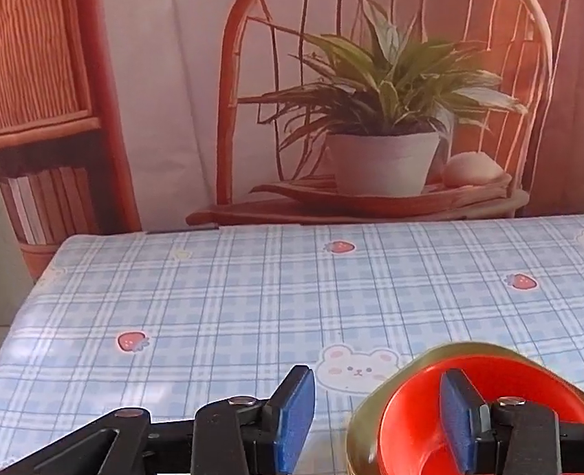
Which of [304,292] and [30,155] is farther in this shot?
[30,155]

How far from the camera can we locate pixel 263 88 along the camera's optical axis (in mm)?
581

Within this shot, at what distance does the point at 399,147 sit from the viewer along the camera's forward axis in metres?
0.621

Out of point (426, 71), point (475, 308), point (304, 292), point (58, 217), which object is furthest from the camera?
point (58, 217)

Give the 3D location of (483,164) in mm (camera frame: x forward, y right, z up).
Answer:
(644, 251, 98)

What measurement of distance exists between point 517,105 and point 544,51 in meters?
0.081

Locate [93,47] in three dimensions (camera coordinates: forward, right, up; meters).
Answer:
(0.541, -0.237, 0.218)

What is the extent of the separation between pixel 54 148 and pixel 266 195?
0.935 feet

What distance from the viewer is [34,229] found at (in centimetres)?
65.8

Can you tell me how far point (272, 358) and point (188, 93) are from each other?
1.114ft

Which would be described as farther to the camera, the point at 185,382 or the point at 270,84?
the point at 270,84

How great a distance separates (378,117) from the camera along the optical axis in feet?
1.969

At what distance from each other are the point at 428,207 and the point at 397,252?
0.179 m

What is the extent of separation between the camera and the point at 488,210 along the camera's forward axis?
2.232 ft

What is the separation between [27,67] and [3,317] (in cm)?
92.4

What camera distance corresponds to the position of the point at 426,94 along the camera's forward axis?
1.921 ft

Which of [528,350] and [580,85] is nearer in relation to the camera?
[528,350]

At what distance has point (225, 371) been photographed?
0.384 m

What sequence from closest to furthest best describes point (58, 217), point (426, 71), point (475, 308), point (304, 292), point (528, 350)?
point (528, 350), point (475, 308), point (304, 292), point (426, 71), point (58, 217)

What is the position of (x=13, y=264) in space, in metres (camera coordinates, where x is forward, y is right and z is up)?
(1.127, -0.687, -0.058)

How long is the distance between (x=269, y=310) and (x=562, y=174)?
0.480 m

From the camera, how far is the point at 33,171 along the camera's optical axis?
0.614m

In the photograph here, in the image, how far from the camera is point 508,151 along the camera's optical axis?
0.635 metres
